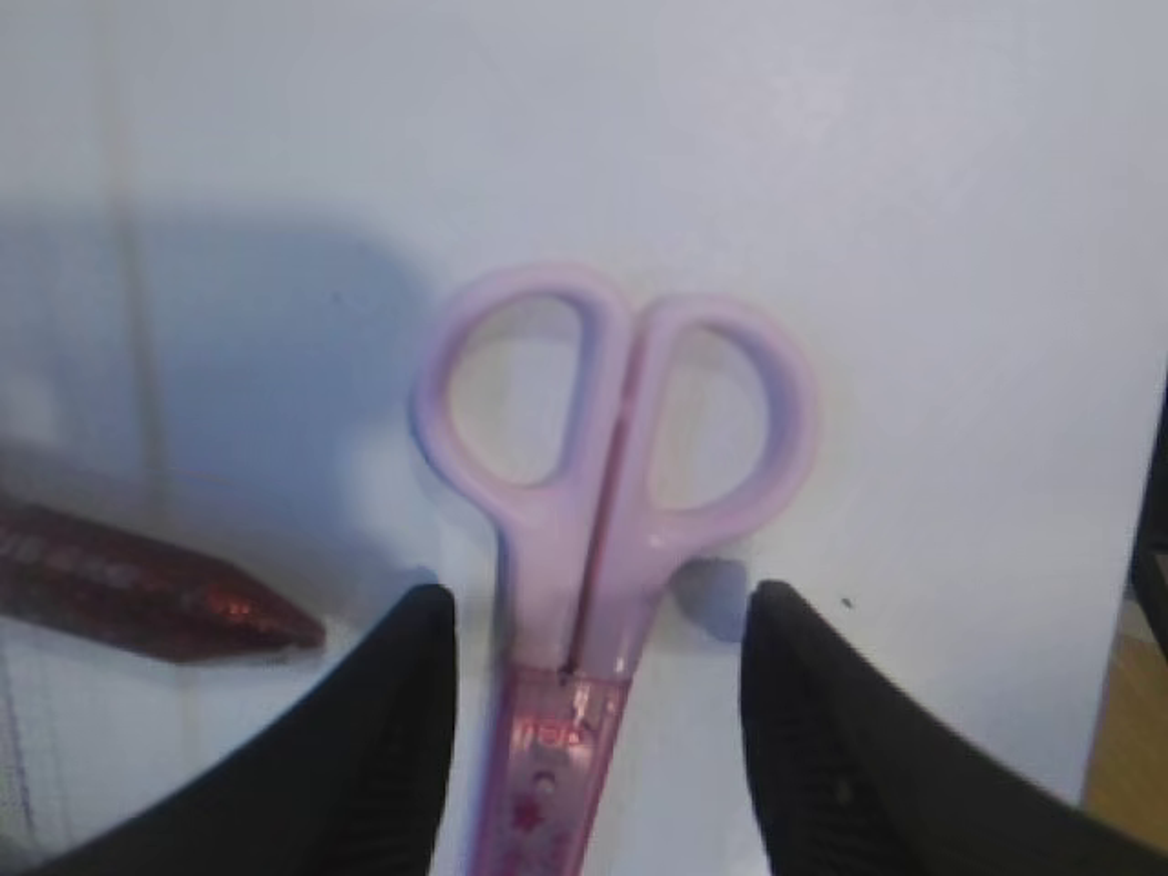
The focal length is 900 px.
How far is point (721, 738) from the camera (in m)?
0.133
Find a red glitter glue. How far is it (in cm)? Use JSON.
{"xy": [128, 584], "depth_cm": 11.1}
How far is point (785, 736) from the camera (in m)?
0.098
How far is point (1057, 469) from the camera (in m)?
0.128
